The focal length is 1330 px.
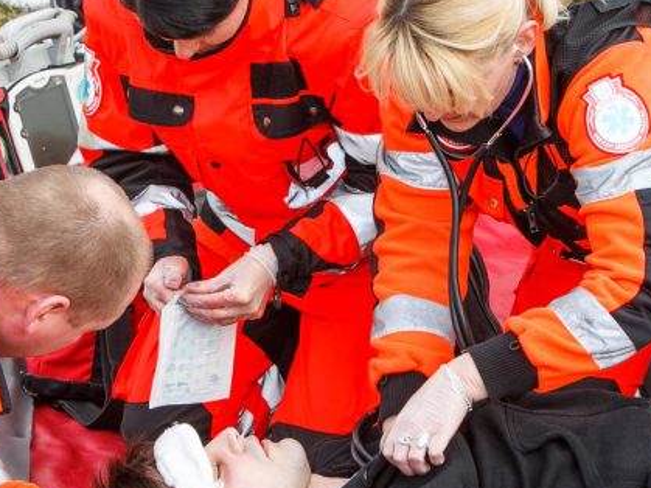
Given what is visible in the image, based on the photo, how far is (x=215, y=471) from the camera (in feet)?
9.91

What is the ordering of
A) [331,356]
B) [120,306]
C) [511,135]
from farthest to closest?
[331,356] → [511,135] → [120,306]

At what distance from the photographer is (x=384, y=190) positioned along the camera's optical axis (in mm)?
3313

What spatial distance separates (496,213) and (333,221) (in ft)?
1.70

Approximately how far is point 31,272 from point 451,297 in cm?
114

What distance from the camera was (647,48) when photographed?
2862mm

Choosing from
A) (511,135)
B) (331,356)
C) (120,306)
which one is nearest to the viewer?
(120,306)

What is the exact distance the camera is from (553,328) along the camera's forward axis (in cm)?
281

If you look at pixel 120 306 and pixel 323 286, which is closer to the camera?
pixel 120 306

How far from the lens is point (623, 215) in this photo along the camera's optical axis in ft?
9.13

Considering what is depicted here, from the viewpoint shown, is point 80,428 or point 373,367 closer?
point 373,367

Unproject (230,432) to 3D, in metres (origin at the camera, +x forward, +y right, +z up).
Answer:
(3.10, -0.22, -0.44)

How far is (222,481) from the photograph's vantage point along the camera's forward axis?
3.00m

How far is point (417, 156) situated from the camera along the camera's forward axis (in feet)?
10.5

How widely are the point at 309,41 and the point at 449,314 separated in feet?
2.67

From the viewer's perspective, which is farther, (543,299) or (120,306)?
(543,299)

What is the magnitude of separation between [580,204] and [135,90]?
1.29 meters

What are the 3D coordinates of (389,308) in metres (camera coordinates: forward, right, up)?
(3.22, 0.15, -0.16)

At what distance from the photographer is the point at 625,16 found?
114 inches

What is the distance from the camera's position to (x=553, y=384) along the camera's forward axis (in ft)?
9.35

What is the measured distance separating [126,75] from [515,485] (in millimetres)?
1560

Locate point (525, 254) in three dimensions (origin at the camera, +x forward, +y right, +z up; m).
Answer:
(4.65, 0.69, -0.04)

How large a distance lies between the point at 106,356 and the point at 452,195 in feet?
4.12
